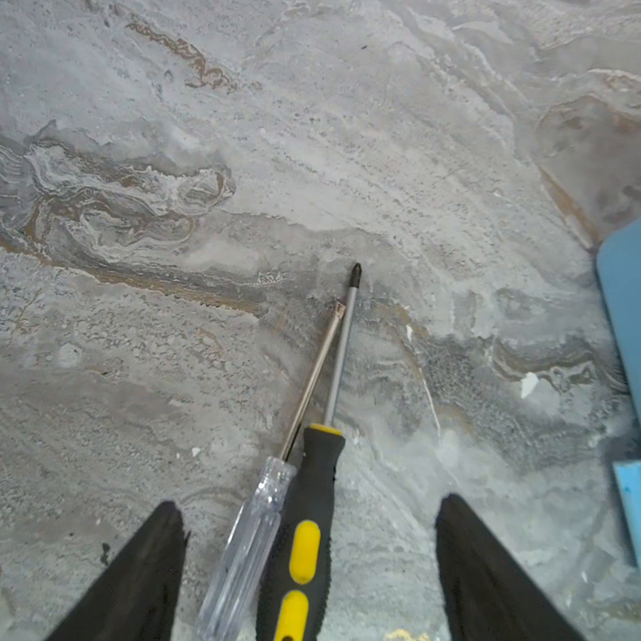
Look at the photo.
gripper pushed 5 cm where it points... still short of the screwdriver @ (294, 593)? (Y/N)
N

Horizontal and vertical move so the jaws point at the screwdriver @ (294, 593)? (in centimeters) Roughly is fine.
left: 0 cm; down: 8 cm

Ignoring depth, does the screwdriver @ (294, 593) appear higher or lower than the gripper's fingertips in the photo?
lower

